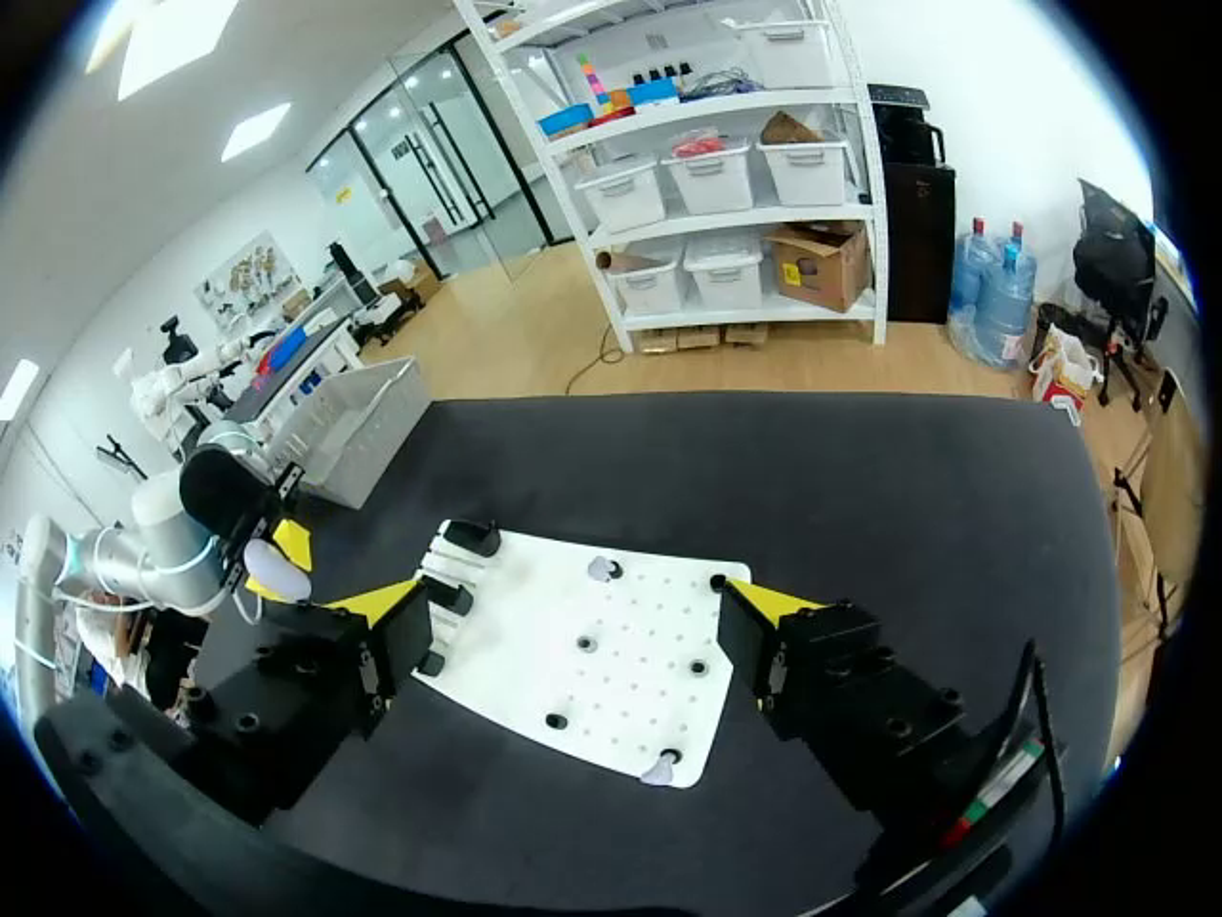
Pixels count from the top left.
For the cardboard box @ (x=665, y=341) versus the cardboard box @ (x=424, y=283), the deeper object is the cardboard box @ (x=424, y=283).
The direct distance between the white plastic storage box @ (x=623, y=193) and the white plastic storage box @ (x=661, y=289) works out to forty-five centimetres.
